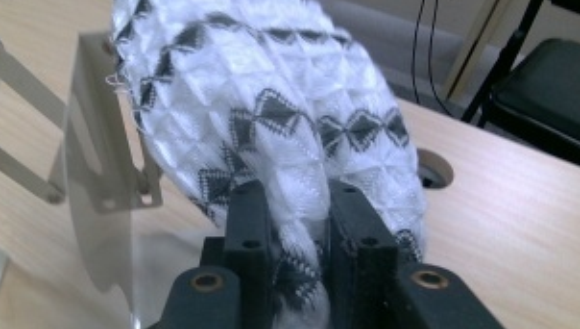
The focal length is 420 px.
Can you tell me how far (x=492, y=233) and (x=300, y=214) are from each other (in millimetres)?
281

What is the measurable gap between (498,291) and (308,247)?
25.4 centimetres

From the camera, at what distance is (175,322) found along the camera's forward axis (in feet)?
0.192

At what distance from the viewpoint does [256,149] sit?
0.096m

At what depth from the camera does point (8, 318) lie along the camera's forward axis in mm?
234

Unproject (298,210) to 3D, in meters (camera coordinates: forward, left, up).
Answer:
(0.092, -0.002, -0.010)

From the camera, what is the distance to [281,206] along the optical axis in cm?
9.3

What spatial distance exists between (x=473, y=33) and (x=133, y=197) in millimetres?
1396

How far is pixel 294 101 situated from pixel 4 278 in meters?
0.255

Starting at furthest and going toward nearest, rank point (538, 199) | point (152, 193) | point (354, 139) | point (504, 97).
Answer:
point (504, 97)
point (538, 199)
point (152, 193)
point (354, 139)

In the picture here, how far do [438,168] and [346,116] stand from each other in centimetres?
27.6

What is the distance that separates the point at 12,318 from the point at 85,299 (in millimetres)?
43

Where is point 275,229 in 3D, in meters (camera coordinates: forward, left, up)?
(0.091, 0.003, -0.014)

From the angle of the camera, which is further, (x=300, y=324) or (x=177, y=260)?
(x=177, y=260)

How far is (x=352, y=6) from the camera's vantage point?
1.580 metres

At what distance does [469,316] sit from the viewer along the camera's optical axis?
2.46 inches

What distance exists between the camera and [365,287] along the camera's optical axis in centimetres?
7.7

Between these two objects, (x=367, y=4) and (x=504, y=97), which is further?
(x=367, y=4)

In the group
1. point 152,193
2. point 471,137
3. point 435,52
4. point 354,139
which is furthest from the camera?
point 435,52

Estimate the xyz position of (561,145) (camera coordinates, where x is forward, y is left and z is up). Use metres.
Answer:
(0.850, -0.521, 0.035)

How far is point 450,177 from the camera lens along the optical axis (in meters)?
0.369

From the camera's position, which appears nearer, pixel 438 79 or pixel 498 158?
pixel 498 158

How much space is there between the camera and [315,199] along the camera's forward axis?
0.094 meters
